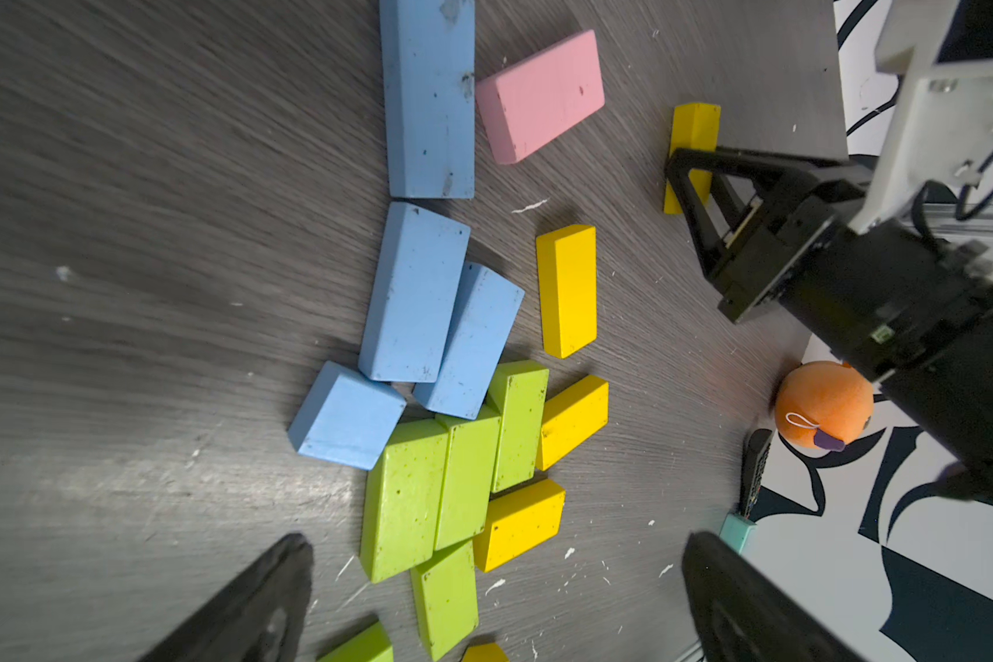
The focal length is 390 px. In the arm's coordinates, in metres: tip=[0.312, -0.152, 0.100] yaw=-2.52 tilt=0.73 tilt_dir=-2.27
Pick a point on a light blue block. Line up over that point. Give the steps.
Light blue block: pixel (350, 411)
Where the gripper would land: (367, 437)
Offset right in the image ≈ -0.005 m
Offset up in the image ≈ 0.012 m
Image right, in the arm's axes = (cos(yaw), sin(yaw)) = (cos(-2.52), sin(-2.52)) = (-0.813, -0.582)
Image up, in the arm's axes = (-sin(yaw), cos(yaw)) = (0.582, -0.813)
Move = offset right · image right + offset up · image up = -0.005 · (-0.813, -0.582) + 0.012 · (0.582, -0.813) = (0.011, -0.007) m
Goal = tip + move = (0.312, -0.152) + (0.011, -0.007) = (0.323, -0.159) m
Distance to move = √(0.011² + (-0.007)²) = 0.013 m
Lined up to begin with (within 0.02 m)? 0.013 < 0.02, so yes
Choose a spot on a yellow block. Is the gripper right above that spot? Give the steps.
Yellow block: pixel (564, 249)
Where the gripper would land: (367, 437)
Offset right in the image ≈ 0.107 m
Offset up in the image ≈ 0.058 m
Image right, in the arm's axes = (cos(yaw), sin(yaw)) = (cos(-2.52), sin(-2.52)) = (-0.813, -0.582)
Image up, in the arm's axes = (-sin(yaw), cos(yaw)) = (0.582, -0.813)
Move = offset right · image right + offset up · image up = 0.107 · (-0.813, -0.582) + 0.058 · (0.582, -0.813) = (-0.053, -0.109) m
Goal = tip + move = (0.312, -0.152) + (-0.053, -0.109) = (0.259, -0.261) m
Distance to move = √((-0.053)² + (-0.109)²) = 0.121 m
Lined up (within 0.02 m)? 0.121 ≥ 0.02, so no
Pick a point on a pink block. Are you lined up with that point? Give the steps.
Pink block: pixel (544, 93)
Where the gripper would land: (367, 437)
Offset right in the image ≈ 0.086 m
Offset up in the image ≈ 0.118 m
Image right, in the arm's axes = (cos(yaw), sin(yaw)) = (cos(-2.52), sin(-2.52)) = (-0.813, -0.582)
Image up, in the arm's axes = (-sin(yaw), cos(yaw)) = (0.582, -0.813)
Move = offset right · image right + offset up · image up = 0.086 · (-0.813, -0.582) + 0.118 · (0.582, -0.813) = (-0.001, -0.146) m
Goal = tip + move = (0.312, -0.152) + (-0.001, -0.146) = (0.311, -0.298) m
Distance to move = √((-0.001)² + (-0.146)²) = 0.146 m
Lined up (within 0.02 m)? 0.146 ≥ 0.02, so no
